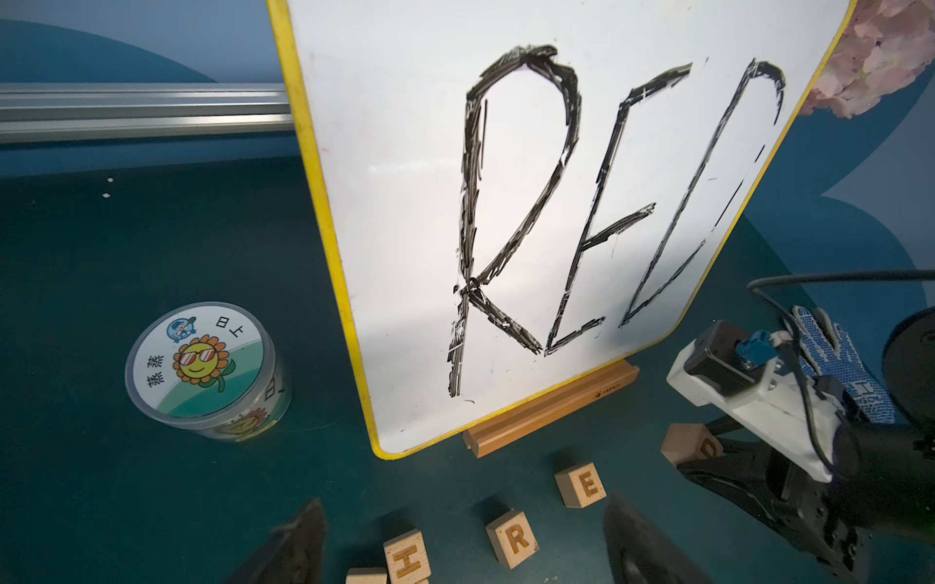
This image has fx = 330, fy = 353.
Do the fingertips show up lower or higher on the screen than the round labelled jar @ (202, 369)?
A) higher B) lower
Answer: B
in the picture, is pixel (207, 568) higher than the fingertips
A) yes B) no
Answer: B
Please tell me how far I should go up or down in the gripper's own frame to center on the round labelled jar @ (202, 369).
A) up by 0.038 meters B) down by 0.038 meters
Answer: B
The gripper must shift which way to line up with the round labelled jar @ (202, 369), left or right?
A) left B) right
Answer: A
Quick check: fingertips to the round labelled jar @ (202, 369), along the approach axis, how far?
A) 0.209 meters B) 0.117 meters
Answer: B
